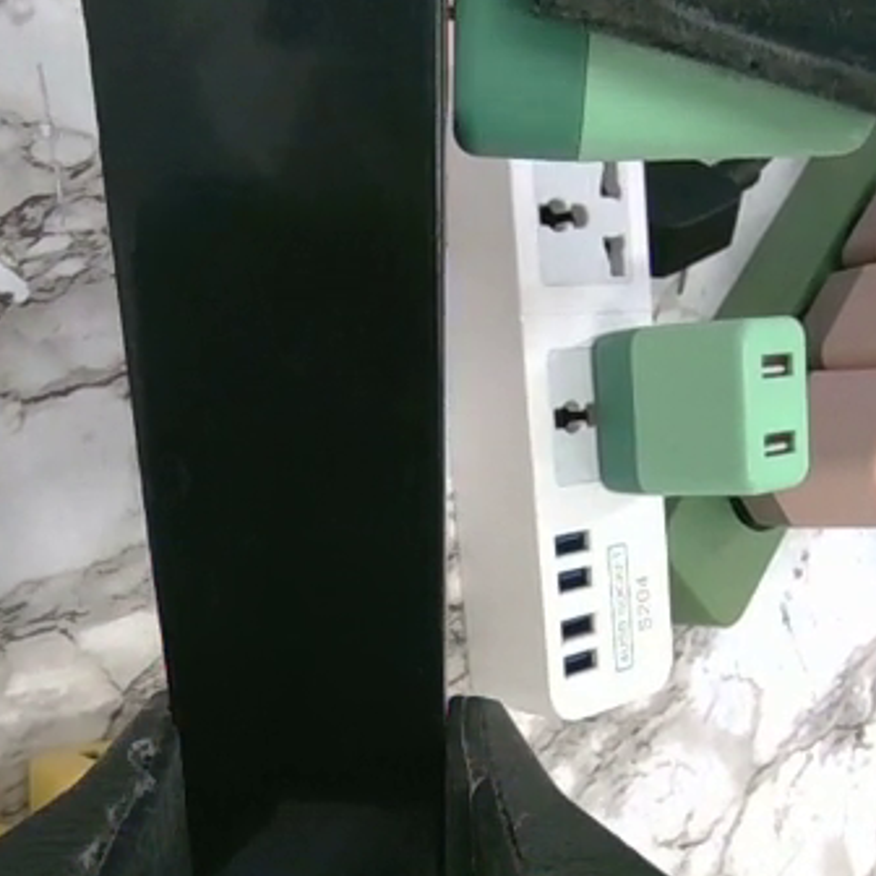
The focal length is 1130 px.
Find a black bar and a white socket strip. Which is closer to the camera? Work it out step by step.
Black bar: at (259, 37), depth ~ 9.3 cm
White socket strip: at (551, 285), depth ~ 27.8 cm
Comparison: 9.3 < 27.8
Answer: black bar
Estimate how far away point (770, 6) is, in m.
0.10
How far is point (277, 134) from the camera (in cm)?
9.6
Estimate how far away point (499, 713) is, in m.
0.13
